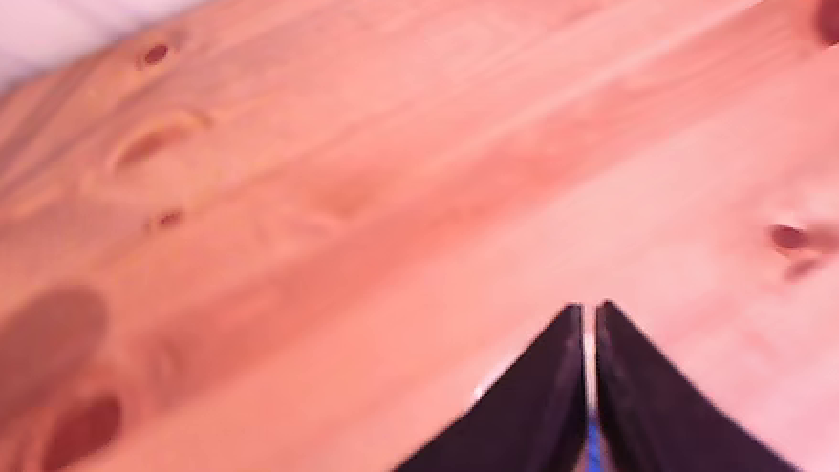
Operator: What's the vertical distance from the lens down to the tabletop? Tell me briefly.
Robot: It's 34.7 cm up.
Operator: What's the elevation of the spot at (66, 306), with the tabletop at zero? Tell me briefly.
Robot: It's 0.0 cm up.
